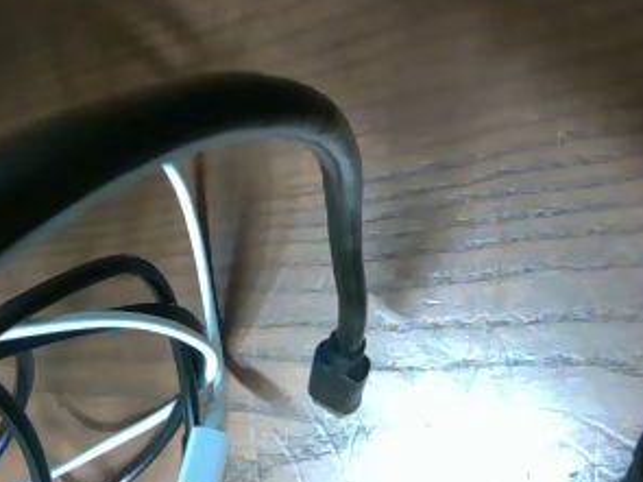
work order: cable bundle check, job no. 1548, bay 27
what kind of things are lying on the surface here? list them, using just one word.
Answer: cables
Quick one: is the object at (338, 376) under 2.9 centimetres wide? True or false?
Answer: true
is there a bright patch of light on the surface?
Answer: yes, there is
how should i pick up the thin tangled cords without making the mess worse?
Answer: lift them gently and loosen the loops by hand instead of yanking on one end.
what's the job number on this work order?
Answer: job no. 1548
